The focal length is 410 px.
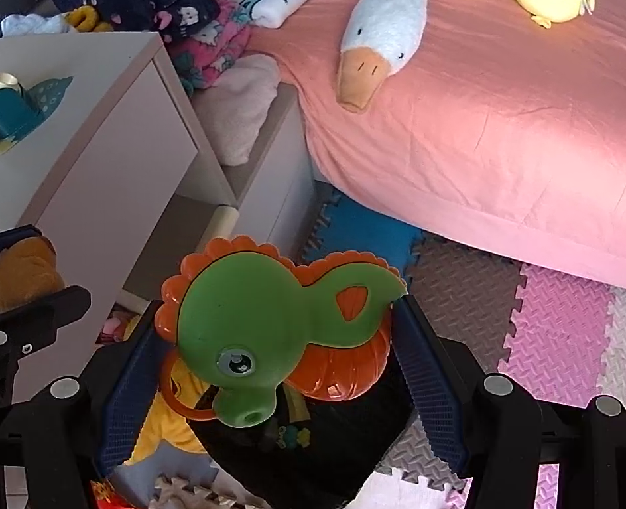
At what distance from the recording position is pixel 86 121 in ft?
0.959

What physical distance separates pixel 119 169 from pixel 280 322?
12.73 inches

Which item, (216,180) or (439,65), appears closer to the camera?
(216,180)

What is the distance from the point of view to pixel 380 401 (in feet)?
2.738

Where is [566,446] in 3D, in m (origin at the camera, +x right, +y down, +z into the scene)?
(0.054, 0.042, 0.067)

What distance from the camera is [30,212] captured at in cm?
26.4

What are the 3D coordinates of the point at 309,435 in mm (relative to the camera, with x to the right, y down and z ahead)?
(-2, 393, 826)

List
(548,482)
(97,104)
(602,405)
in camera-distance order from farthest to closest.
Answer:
(548,482), (97,104), (602,405)

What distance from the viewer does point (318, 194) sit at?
1.080 metres

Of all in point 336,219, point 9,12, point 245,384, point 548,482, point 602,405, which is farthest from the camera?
point 336,219

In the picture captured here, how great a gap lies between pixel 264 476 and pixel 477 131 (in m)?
0.736

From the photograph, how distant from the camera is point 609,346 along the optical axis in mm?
830

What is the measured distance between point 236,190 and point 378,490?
705 millimetres

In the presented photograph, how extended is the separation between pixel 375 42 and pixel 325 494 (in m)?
0.765

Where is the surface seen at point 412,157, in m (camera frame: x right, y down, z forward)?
(0.194, -0.184, 0.759)

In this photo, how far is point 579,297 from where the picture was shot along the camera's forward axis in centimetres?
89.5

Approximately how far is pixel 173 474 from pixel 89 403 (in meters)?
0.961

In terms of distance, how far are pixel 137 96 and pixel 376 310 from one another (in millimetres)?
336

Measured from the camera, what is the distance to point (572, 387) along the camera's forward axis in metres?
0.811

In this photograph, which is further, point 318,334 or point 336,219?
point 336,219

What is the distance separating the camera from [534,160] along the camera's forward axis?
0.650m

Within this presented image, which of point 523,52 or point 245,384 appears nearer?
point 245,384

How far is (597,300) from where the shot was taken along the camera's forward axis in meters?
0.882
